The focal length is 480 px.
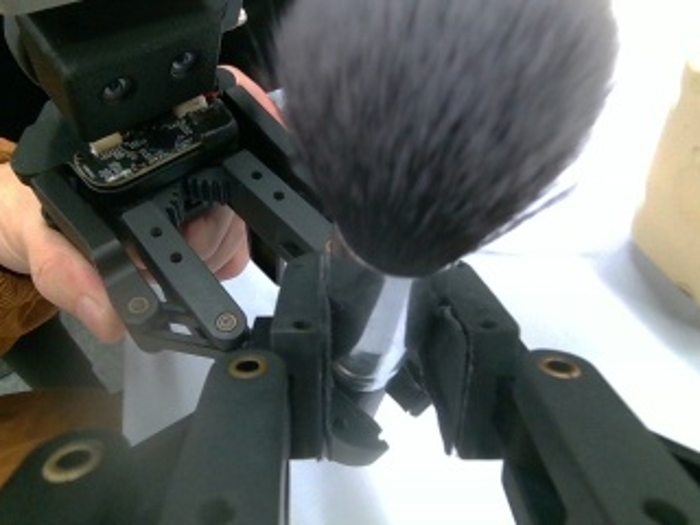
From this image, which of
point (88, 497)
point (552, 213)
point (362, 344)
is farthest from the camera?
point (552, 213)

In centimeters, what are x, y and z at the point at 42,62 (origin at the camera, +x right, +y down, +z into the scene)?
(-7.4, -4.8, 11.1)

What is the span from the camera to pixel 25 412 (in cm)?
34.6

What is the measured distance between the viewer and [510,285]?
0.266 m

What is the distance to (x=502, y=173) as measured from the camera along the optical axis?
0.052m

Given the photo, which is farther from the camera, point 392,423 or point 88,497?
point 392,423

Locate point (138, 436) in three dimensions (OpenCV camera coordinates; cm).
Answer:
(-11.5, 9.5, 25.3)

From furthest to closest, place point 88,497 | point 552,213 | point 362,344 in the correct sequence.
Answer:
point 552,213
point 362,344
point 88,497

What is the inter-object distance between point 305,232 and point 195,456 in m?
0.094

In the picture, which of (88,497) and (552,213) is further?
(552,213)

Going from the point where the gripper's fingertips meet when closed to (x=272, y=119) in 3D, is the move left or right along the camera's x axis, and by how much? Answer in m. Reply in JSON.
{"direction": "left", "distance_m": 0.030}

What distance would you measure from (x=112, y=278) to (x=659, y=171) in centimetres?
22.7

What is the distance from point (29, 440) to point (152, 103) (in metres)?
0.286

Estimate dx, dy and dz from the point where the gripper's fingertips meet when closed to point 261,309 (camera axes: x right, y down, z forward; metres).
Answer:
(-0.059, 0.023, 0.179)

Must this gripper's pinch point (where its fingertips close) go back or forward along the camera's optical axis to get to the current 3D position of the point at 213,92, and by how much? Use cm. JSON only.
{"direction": "forward", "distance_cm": 4.1}

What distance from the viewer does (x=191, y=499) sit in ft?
0.143

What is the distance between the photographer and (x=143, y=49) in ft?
0.388

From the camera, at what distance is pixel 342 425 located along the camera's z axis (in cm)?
8.9

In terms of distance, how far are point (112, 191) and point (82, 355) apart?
407 mm

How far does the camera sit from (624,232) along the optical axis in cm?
27.2

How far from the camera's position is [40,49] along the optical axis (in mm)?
106

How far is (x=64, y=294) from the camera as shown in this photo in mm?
132

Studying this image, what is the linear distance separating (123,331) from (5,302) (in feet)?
0.381

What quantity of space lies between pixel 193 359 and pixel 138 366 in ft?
0.120

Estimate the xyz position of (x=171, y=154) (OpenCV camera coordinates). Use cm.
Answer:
(-5.2, -3.1, 13.6)

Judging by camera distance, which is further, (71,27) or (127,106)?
(127,106)

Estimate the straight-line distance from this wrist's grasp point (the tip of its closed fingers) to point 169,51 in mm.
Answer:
83
